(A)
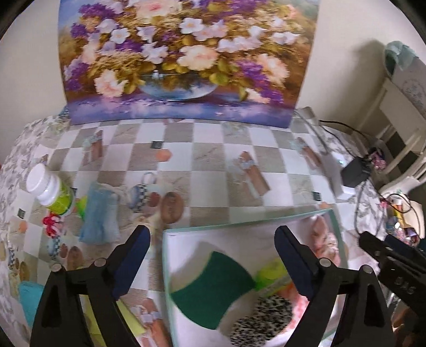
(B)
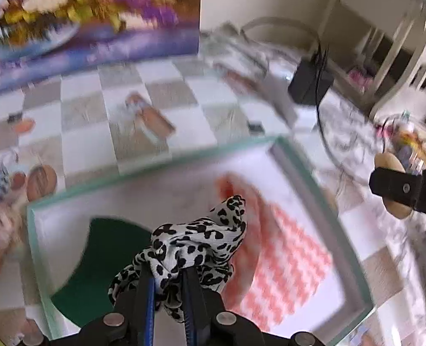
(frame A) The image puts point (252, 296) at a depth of 7.7 inches.
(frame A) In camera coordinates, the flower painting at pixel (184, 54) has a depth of 10.9 inches.
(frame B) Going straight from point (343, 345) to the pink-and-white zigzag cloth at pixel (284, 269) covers 5.0 inches.
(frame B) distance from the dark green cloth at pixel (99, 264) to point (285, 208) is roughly 8.1 inches
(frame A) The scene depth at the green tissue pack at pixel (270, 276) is 6.7 inches.
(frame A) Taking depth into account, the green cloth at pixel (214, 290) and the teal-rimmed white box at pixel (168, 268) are 2.7 inches apart.
